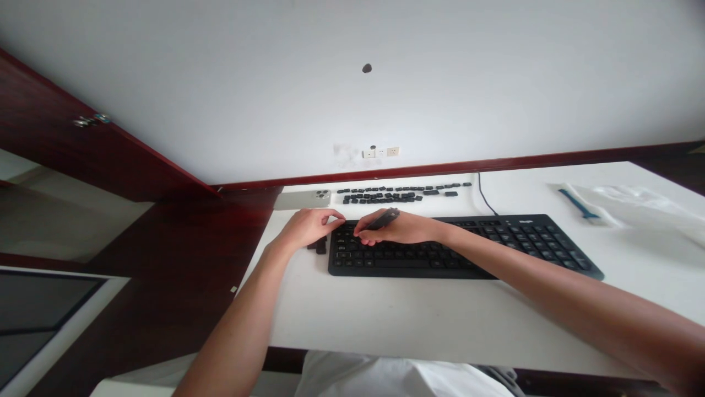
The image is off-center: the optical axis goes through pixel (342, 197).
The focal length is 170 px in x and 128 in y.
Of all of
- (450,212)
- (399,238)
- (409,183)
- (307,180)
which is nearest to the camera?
(399,238)

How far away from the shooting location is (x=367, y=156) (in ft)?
4.278

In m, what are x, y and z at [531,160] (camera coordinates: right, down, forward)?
(1.323, -0.344, 1.196)

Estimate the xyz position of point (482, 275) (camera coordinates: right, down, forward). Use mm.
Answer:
(229, 170, 280)

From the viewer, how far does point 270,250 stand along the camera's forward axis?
29.1 cm

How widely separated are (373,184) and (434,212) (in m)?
0.180

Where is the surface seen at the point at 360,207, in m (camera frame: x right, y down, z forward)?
(0.043, 0.032, 0.432)

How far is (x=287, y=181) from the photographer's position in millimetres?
1674

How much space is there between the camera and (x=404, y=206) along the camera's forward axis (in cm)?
40.9

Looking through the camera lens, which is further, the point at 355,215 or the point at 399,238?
the point at 355,215

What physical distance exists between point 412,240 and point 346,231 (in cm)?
16.2

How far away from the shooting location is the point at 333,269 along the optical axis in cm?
32.6

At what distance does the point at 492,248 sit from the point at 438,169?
1402 millimetres

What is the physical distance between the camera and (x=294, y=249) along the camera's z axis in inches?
11.74

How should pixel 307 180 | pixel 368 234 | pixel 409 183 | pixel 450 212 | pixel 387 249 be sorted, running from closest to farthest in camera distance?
1. pixel 368 234
2. pixel 387 249
3. pixel 450 212
4. pixel 409 183
5. pixel 307 180

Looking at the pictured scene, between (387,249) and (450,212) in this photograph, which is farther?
(450,212)

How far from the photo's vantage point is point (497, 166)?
131.4cm

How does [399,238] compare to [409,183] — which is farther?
[409,183]

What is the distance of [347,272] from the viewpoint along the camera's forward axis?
0.319 metres

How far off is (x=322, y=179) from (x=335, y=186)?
1112 millimetres

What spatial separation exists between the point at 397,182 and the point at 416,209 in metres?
0.122

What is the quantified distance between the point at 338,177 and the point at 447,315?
1.393m

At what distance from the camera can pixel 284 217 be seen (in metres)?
0.456
